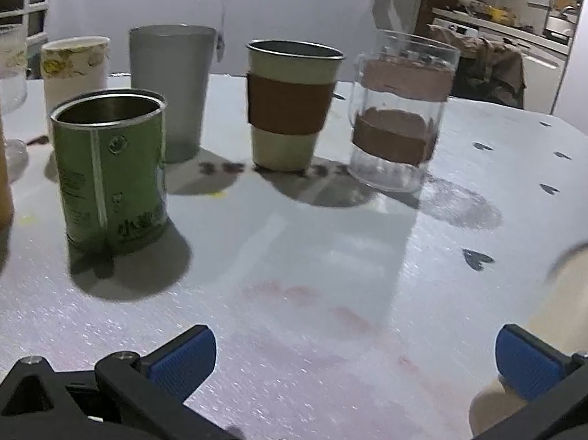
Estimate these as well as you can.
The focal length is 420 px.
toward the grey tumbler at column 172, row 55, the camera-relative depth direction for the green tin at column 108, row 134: farther
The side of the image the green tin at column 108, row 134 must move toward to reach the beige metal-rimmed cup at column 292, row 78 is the right.
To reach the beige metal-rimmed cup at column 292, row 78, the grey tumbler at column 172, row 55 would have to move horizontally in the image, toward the right.
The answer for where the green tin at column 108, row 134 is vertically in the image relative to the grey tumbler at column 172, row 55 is down.
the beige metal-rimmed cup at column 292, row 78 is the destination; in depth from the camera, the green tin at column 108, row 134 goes farther
